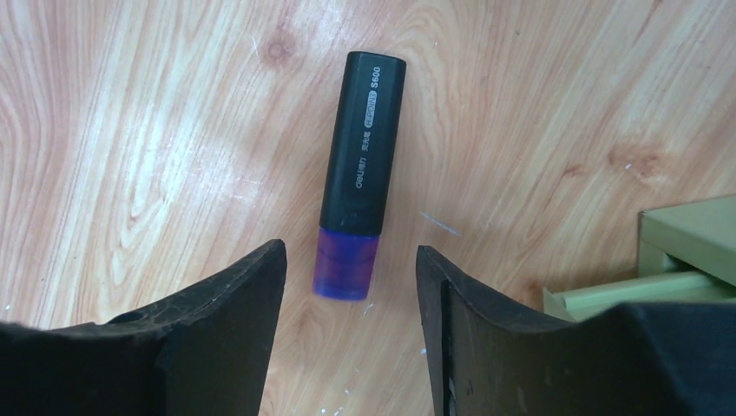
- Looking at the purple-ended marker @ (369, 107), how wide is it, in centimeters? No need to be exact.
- It's about 3cm across.
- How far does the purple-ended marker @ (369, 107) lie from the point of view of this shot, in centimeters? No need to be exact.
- Estimated at 15cm.
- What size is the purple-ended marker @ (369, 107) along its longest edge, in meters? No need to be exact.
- About 0.11m, I think.
